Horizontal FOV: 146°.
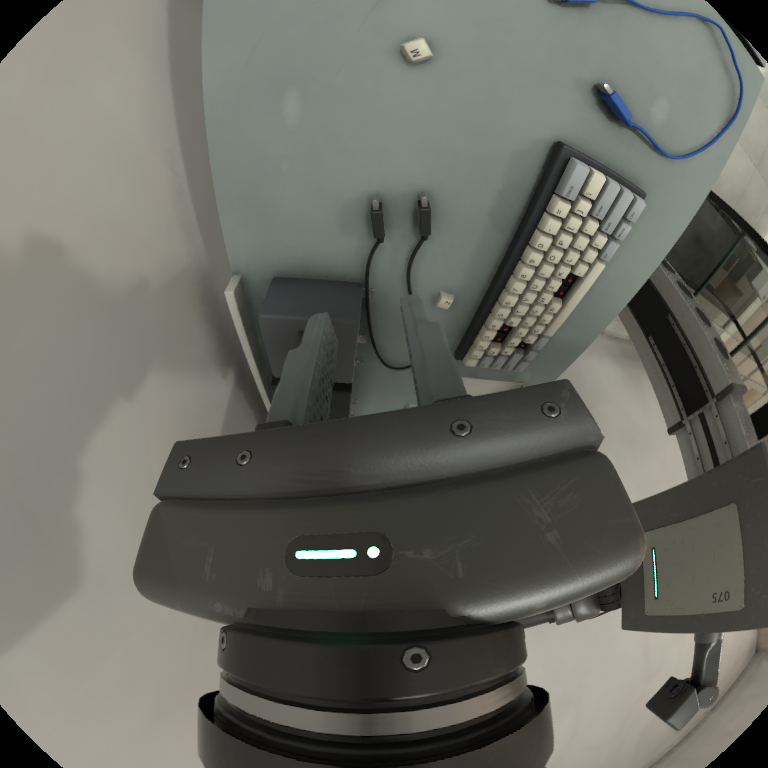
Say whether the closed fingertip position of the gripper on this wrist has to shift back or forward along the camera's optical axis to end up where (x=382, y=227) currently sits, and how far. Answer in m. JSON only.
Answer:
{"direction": "forward", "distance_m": 0.083}

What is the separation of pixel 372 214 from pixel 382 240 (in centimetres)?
3.3

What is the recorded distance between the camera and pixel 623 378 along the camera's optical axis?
133.2 centimetres

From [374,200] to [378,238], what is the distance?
1.43 inches

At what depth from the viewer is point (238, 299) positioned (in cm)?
29.5

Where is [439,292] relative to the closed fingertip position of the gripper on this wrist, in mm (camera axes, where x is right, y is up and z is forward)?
(70, 70, 171)

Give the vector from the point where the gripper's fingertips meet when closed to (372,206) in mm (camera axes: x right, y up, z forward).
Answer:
(-2, 118, 76)

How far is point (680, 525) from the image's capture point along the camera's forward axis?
277 millimetres

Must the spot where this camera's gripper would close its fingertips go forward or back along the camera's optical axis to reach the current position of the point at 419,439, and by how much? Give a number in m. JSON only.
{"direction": "back", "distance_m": 0.089}

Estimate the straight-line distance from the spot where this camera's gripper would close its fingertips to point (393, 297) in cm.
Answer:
19.3

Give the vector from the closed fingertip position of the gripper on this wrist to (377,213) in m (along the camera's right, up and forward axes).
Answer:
(0.003, 0.108, 0.071)

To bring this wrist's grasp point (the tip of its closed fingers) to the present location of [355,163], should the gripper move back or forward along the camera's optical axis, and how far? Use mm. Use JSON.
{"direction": "forward", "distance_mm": 49}

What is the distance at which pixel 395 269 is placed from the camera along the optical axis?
0.296m

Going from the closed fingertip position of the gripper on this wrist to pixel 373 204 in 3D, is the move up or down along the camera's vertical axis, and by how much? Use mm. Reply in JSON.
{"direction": "up", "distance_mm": 115}

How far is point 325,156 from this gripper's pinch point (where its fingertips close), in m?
0.161

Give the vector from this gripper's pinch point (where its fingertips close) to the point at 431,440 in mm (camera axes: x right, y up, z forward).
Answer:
(18, -43, -89)

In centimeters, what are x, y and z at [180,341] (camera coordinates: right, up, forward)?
(-21.4, 4.5, 26.6)

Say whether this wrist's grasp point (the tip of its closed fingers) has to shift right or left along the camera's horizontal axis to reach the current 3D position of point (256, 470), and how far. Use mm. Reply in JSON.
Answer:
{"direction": "left", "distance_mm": 21}

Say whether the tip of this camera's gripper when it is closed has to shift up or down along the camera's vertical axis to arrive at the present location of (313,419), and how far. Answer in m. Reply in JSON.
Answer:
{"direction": "down", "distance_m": 0.043}
